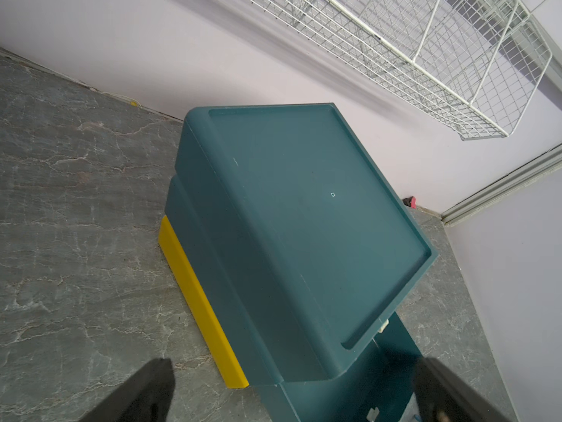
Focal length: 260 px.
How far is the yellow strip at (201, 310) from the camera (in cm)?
28.5
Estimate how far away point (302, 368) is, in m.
0.18
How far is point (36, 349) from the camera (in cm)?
25.6
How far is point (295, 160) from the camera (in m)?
0.23
